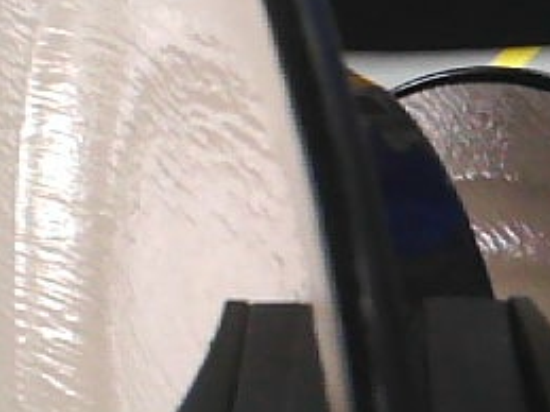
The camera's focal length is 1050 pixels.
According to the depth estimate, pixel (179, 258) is 215 millimeters from the camera.
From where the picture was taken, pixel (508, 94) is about 289 millimeters away.
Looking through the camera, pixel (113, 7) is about 216 millimeters away.
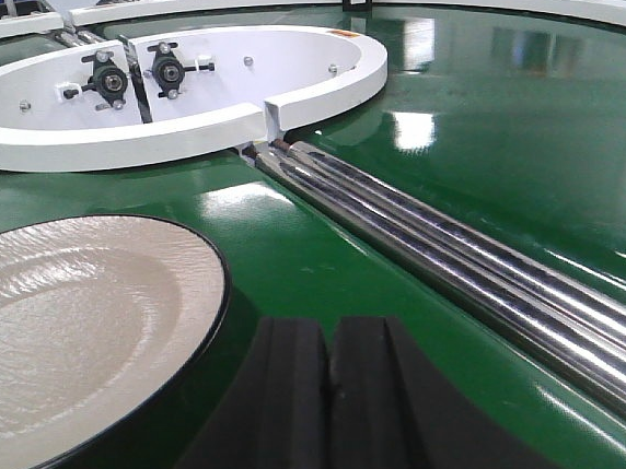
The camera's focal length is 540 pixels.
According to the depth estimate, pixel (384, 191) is 498 millimeters from the camera.
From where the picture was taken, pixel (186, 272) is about 333 millimeters away.
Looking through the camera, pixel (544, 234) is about 412 millimeters away.
